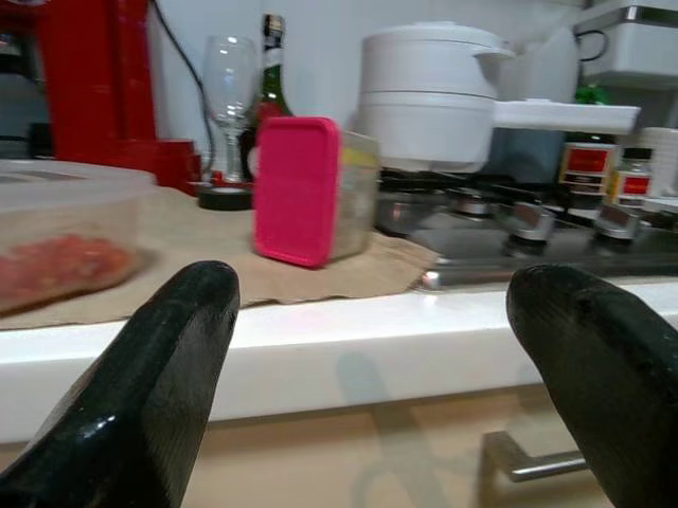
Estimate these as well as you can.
How long is the pink lid please?
9.1cm

what is distance of the metal bracket at x=510, y=457 to the camera
23.3cm

